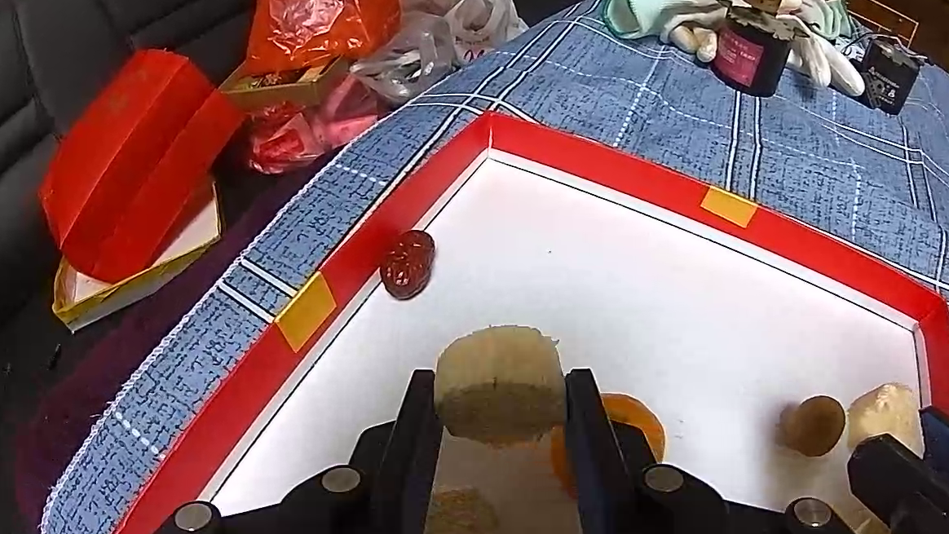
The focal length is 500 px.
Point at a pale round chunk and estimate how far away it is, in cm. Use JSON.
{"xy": [499, 387], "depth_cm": 10.3}
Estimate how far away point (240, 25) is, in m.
0.853
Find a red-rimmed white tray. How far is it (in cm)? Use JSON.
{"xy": [836, 253], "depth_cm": 19.9}
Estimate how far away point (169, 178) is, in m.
0.565
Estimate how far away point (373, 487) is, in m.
0.079
